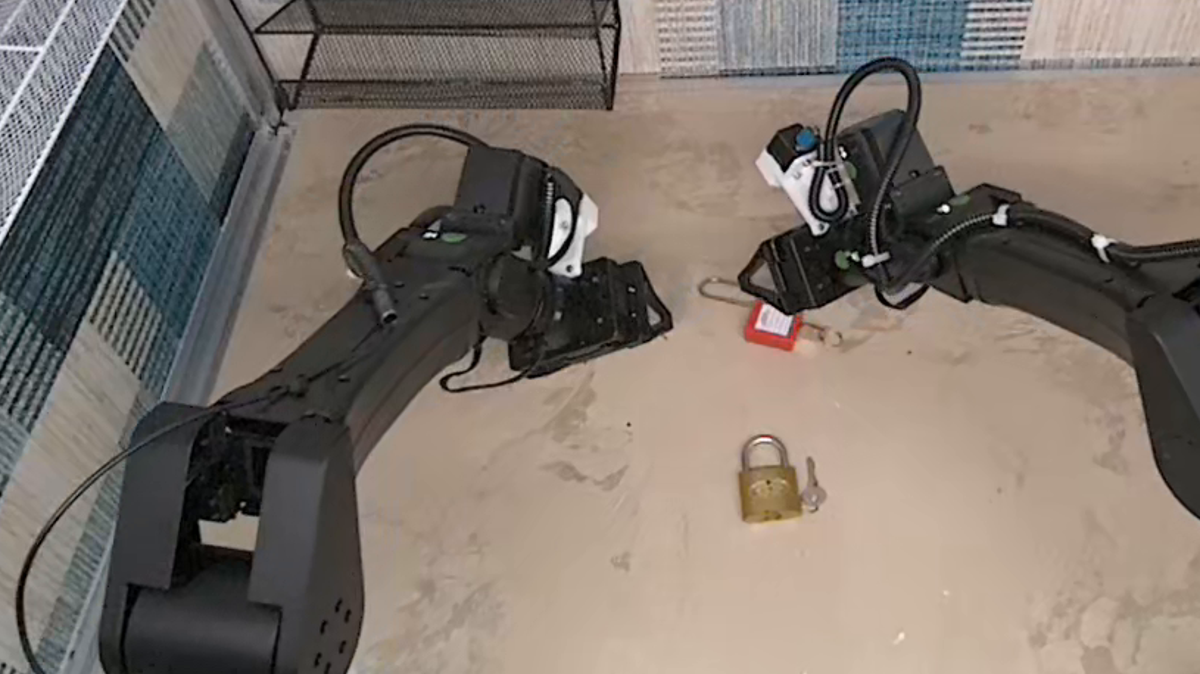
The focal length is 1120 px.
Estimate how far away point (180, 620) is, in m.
0.467
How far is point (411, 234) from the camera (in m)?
0.698
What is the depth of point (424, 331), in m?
0.620
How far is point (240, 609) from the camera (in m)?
0.467
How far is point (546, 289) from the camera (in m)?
0.798
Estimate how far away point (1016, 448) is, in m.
0.949
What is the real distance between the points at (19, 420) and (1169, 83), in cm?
114.2
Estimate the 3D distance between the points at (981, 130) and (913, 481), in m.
0.423
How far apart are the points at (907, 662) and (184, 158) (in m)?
0.825
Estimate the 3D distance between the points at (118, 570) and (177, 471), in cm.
4.9
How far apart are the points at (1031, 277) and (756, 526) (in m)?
0.345
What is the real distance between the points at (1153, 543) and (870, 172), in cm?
38.3
